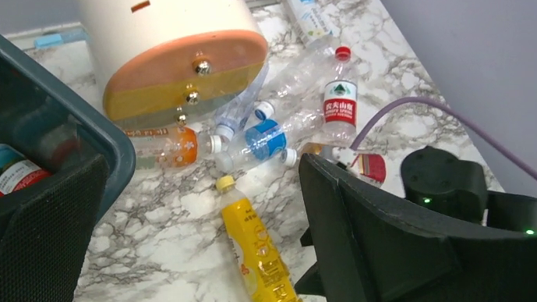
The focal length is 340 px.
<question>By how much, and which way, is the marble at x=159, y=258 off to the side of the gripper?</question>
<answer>Left: 8.1 centimeters.</answer>
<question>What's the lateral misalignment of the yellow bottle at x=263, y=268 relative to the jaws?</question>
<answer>Right: 7.0 centimeters.</answer>
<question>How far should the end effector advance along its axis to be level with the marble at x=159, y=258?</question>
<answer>Roughly 8.1 centimeters.</answer>
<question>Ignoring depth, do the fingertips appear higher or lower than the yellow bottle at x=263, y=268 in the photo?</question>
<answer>Higher.</answer>
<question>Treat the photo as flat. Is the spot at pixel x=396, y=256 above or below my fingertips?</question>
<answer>Below.</answer>
